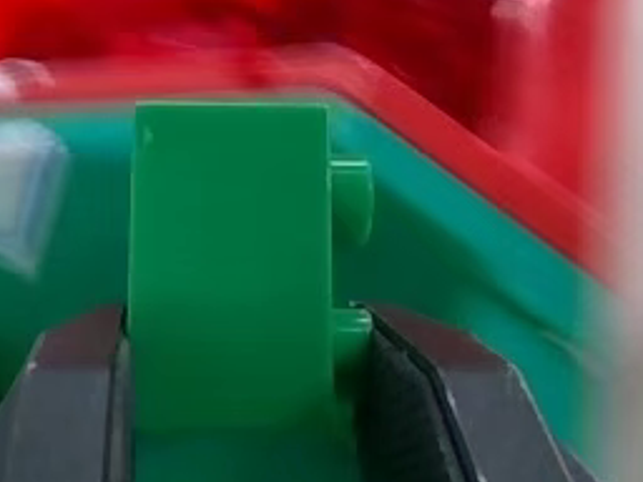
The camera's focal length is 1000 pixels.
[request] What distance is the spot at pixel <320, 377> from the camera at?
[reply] It's 88 millimeters away.
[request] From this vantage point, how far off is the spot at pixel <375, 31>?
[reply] It's about 251 millimeters away.
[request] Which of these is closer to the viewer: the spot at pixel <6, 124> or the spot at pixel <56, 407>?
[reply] It looks like the spot at pixel <56, 407> is nearer.
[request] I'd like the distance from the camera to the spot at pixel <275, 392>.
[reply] Roughly 86 millimeters from the viewpoint.
